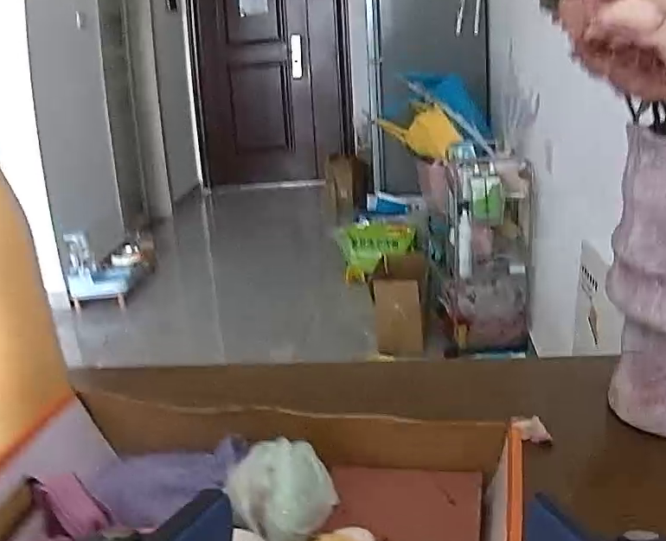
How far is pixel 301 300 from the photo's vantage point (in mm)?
2780

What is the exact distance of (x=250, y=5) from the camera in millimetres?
4398

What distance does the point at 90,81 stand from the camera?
309.8 cm

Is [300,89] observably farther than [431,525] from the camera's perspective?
Yes

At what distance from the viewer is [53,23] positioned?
2653mm

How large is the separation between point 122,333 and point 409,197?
1414 millimetres

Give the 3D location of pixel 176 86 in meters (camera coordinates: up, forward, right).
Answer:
(1.313, 4.342, -1.113)

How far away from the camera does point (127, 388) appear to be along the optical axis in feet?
1.933

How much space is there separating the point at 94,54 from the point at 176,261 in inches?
47.96

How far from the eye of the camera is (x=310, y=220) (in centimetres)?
390.5

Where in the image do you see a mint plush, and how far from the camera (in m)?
(285, 488), 0.338 m

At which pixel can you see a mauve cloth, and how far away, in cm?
(69, 505), 33.6 cm

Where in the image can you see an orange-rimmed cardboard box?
(294,428)

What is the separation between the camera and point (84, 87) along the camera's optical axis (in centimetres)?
302.3

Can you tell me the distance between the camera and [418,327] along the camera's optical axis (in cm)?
214.8

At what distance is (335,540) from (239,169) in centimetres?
463.9

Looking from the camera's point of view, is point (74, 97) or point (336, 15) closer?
point (74, 97)

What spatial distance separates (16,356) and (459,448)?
35.2cm

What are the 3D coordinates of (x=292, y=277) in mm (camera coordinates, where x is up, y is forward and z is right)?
(-34, 3030, -189)

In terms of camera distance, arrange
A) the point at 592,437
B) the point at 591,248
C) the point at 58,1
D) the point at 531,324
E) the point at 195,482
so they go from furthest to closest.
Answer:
1. the point at 58,1
2. the point at 531,324
3. the point at 591,248
4. the point at 592,437
5. the point at 195,482

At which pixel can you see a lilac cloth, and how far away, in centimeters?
[173, 480], 39.1 centimeters
